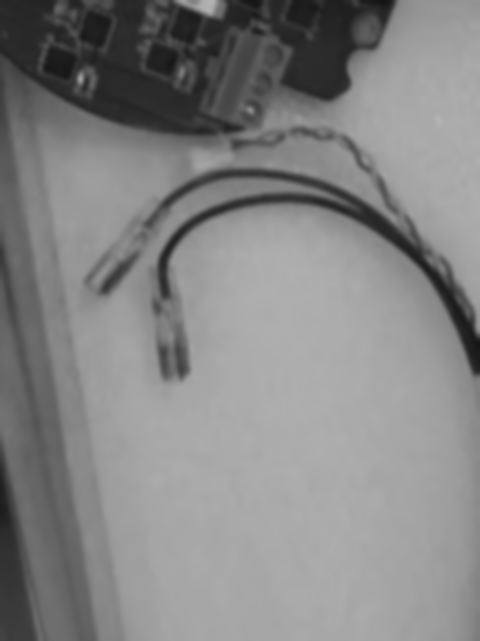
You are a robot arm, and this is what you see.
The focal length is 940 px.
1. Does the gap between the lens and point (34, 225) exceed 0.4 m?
No.
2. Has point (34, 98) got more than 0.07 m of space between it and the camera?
Yes.
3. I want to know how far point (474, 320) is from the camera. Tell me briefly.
0.200 m.
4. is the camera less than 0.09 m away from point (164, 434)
No.
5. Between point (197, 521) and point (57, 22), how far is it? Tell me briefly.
Around 0.104 m.
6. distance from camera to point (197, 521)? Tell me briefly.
Looks like 0.198 m.
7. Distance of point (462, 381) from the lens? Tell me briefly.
0.203 m, roughly.
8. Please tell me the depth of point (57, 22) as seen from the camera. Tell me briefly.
0.166 m, roughly.
